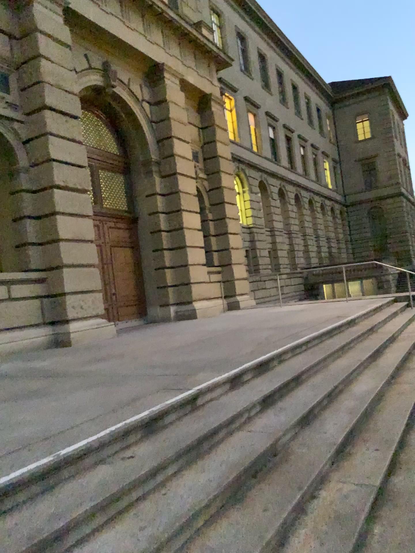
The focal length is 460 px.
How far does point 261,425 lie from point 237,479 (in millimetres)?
650

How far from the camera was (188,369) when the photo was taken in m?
4.28

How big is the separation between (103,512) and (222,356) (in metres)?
2.63

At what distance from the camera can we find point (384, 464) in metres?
3.21

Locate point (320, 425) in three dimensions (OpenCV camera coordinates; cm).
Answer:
(88, 121, 358)

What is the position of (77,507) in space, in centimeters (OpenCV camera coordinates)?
(-57, 105, 203)

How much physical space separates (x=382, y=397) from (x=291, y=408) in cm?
146

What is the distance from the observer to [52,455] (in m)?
2.31

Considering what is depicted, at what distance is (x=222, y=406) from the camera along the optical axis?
3422 mm

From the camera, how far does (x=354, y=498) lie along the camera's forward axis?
2.66 metres

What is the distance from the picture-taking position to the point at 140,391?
143 inches

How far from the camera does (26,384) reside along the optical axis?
14.3 feet

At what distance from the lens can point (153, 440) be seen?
2746 millimetres

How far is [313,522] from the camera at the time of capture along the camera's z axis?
96.3 inches

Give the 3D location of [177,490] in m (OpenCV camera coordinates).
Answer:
(-0.15, 1.13, 2.36)

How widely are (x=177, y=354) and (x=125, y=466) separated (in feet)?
8.33
